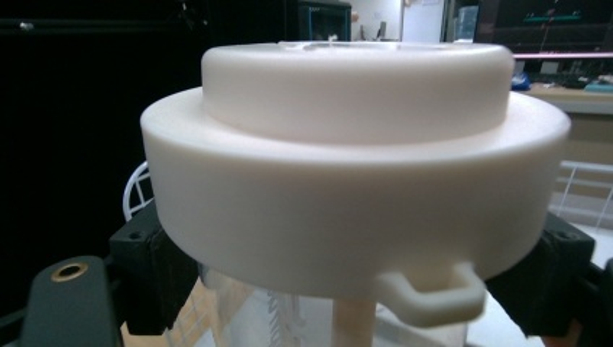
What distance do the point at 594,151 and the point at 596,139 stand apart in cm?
4.8

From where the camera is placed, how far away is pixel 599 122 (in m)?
1.20

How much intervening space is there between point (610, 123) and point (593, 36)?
1.692 feet

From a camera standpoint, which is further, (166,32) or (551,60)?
(551,60)

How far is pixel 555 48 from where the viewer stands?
1491 mm

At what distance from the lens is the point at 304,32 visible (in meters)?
1.37

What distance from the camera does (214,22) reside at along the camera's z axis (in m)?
1.26

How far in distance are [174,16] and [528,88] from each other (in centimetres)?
147.9

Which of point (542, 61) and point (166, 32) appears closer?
point (166, 32)

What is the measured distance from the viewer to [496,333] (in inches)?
14.80

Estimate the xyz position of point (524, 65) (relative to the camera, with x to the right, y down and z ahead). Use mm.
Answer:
(1101, -542, 1574)

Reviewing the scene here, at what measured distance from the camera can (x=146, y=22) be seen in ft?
3.59

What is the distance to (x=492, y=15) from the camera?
5.024 ft

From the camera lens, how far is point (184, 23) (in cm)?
122.8

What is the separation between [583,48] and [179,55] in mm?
1807

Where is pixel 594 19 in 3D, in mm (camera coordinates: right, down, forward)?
(1283, -683, 1393)

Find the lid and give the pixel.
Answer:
(353,174)
